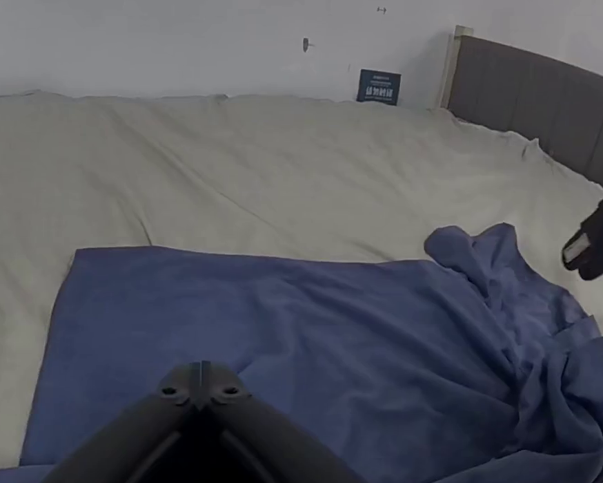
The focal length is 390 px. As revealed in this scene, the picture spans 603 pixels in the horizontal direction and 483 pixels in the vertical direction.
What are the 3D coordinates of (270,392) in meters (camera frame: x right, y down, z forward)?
(-0.019, 0.117, 0.293)

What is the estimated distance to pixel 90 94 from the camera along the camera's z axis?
0.952 meters

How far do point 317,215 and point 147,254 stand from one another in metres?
0.239

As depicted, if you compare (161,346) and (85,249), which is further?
(85,249)

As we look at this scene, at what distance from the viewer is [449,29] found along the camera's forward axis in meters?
1.306

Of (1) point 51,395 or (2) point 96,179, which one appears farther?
(2) point 96,179

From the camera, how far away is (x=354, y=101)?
4.285 feet

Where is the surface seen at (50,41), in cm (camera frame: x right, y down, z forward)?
(-66.7, -55.0, 82.3)

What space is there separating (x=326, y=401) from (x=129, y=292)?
0.199 meters

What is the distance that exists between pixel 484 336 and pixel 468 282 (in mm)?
86

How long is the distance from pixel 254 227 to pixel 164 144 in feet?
0.951

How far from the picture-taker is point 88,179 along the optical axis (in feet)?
1.608

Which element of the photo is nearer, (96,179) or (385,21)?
(96,179)

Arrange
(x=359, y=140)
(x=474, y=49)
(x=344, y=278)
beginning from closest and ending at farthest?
(x=344, y=278)
(x=359, y=140)
(x=474, y=49)

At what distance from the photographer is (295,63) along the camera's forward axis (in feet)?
3.788

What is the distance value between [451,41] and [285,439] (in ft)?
5.082

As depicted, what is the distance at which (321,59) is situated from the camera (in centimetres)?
118.1

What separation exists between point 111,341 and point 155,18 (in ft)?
3.184

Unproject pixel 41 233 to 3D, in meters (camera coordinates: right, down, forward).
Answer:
(-0.285, -0.003, 0.368)

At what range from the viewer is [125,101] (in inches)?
33.29

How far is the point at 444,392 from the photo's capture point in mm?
324

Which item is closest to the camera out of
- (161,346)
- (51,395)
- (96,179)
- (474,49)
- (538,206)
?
(51,395)

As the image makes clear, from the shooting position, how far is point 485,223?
0.621m
